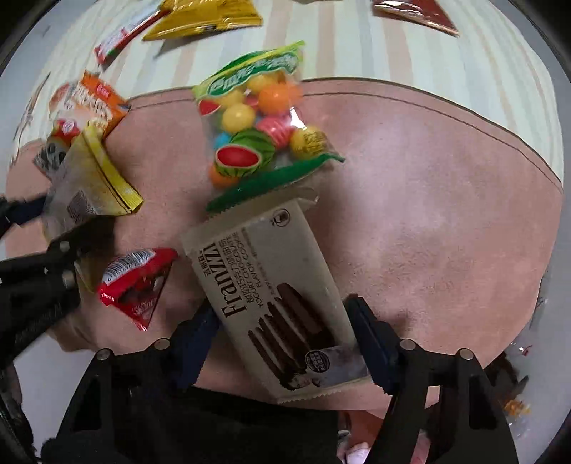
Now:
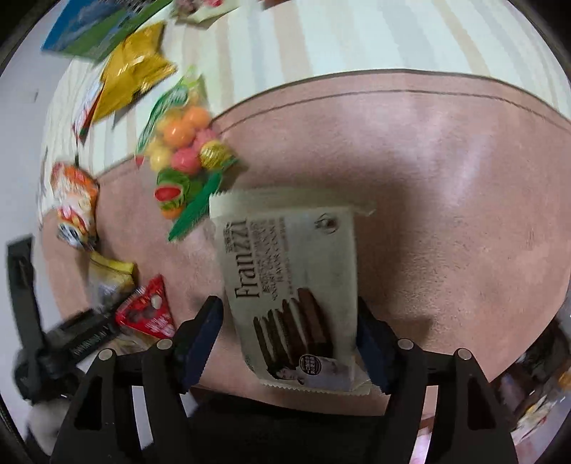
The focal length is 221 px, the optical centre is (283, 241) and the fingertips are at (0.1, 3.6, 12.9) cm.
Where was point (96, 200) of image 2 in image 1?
[117, 123]
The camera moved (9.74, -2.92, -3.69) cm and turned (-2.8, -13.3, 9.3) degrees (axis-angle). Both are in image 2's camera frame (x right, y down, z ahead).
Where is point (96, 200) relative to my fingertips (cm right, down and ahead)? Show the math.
Same point in image 1: (117, 123)
Lens distortion: too large to triangulate
Depth ≈ 18.0 cm
Right of the camera ≈ -21.3 cm
Down from the camera ≈ -4.7 cm
From the fingertips = (right, down, depth) - fingertips = (-21.3, -4.7, 18.0) - (0.1, 3.6, 12.9) = (-21.4, -8.3, 5.1) cm
Between the fingers? no
